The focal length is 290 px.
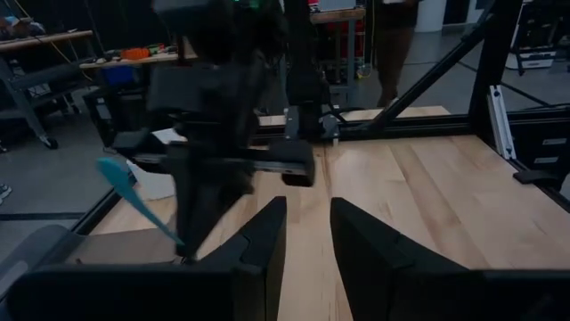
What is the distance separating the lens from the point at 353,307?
0.084 m

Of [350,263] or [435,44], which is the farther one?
[435,44]

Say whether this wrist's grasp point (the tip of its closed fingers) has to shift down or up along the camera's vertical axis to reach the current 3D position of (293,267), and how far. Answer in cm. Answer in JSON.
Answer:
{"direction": "down", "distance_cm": 11.3}

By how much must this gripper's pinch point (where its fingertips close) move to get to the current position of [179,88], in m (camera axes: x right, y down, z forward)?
(-0.086, -0.072, 0.095)

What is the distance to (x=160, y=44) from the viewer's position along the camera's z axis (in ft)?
9.903

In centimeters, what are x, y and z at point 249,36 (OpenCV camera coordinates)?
(-3.3, -11.5, 26.0)

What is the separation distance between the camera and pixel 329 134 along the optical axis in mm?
649

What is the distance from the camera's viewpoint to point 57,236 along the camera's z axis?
0.355m

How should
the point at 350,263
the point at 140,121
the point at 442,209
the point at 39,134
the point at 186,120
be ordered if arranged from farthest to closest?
the point at 39,134 > the point at 140,121 > the point at 442,209 > the point at 186,120 > the point at 350,263

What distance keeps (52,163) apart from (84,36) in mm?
1652

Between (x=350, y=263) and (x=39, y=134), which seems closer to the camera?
(x=350, y=263)

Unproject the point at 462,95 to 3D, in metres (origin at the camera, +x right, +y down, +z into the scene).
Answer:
(1.854, -0.709, 3.013)

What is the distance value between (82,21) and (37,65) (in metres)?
1.023

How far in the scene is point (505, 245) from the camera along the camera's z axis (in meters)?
0.364

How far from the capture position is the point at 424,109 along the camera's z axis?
2.506ft

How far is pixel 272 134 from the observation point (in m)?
0.687

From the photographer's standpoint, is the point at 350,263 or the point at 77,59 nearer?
the point at 350,263

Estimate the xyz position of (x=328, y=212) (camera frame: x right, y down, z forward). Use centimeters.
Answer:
(6.5, 7.7, 45.2)

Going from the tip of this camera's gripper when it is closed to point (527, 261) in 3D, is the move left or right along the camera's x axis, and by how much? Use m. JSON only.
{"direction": "right", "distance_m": 0.278}

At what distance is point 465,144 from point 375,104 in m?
2.597

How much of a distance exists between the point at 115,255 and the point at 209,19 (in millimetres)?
325

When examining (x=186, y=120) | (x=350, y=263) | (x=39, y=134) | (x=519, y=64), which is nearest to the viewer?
(x=350, y=263)

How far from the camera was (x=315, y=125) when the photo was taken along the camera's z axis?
650 millimetres

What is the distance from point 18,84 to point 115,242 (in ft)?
11.093

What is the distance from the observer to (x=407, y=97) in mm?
604

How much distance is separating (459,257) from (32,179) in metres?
3.076

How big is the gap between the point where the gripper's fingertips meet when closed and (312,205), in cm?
36.6
